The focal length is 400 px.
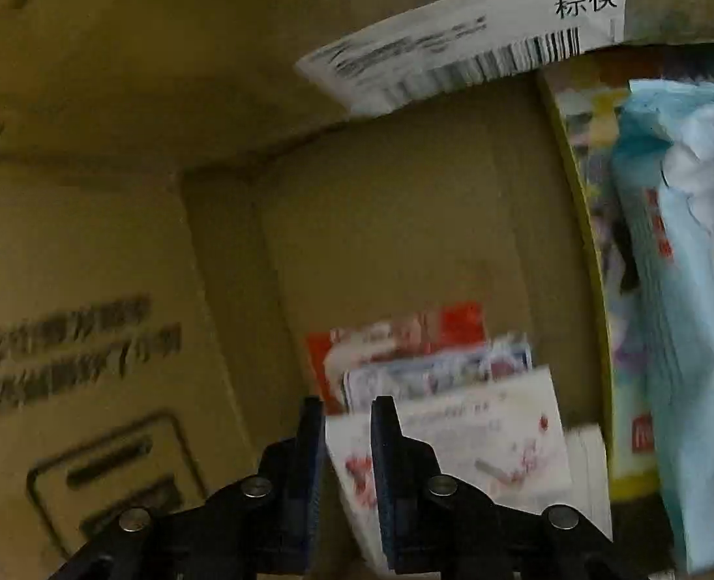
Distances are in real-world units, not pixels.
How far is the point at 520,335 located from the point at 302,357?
0.279ft

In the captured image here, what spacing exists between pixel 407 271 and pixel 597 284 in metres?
0.067

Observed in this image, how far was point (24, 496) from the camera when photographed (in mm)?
64

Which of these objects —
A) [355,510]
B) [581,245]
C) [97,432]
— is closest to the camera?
[97,432]

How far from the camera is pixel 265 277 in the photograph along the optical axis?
0.159 m

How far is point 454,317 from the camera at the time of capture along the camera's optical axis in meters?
0.137

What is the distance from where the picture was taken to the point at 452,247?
0.437 feet

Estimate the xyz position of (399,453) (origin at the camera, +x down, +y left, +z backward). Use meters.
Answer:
(0.038, -0.010, -0.088)

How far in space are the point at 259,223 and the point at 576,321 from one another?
126mm

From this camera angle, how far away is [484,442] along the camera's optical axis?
134mm

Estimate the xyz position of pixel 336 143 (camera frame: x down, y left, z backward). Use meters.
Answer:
(-0.054, 0.007, -0.142)

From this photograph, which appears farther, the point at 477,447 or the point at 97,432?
the point at 477,447

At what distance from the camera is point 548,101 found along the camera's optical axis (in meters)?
0.109

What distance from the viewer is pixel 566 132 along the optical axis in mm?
108

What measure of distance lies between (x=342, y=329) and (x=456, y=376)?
0.046 metres

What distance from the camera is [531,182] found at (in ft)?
0.393

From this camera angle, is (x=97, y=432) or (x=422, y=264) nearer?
(x=97, y=432)
